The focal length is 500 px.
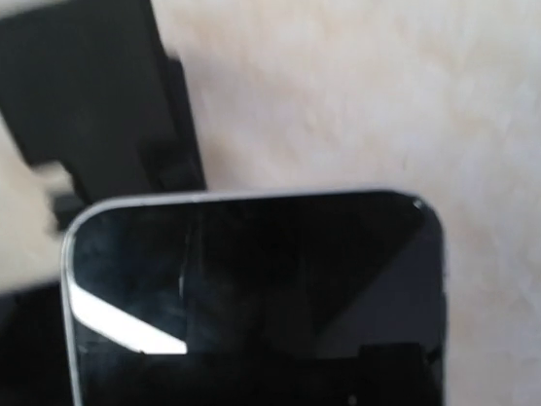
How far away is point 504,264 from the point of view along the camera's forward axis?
0.24m

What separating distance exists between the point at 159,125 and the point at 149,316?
11.9 cm

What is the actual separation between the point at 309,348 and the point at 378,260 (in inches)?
0.78

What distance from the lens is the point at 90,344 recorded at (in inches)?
3.43

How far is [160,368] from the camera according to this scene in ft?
0.28

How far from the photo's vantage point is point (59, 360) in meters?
0.22

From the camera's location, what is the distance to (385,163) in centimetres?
25.9

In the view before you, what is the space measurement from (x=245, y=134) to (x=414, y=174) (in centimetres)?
9.2

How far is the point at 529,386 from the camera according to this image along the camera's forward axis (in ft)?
0.71

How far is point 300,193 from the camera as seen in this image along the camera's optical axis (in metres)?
0.09

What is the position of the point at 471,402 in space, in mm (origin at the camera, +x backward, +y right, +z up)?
(-215, 94, -93)

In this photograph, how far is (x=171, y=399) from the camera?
0.09 m

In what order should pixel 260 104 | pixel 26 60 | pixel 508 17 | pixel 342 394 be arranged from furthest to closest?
pixel 508 17
pixel 260 104
pixel 26 60
pixel 342 394

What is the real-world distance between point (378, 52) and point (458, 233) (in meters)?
0.12

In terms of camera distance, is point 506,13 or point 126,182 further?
point 506,13

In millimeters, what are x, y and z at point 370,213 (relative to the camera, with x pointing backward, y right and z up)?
(-88, 18, -2)

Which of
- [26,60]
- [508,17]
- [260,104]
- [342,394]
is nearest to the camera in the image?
[342,394]

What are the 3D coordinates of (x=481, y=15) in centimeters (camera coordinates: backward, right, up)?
(-29.6, 13.7, 12.1)

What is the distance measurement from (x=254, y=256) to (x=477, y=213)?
19.5 centimetres

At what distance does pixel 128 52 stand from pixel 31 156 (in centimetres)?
6.1

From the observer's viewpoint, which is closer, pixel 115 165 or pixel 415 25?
pixel 115 165

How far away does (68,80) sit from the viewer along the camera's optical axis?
0.17 m
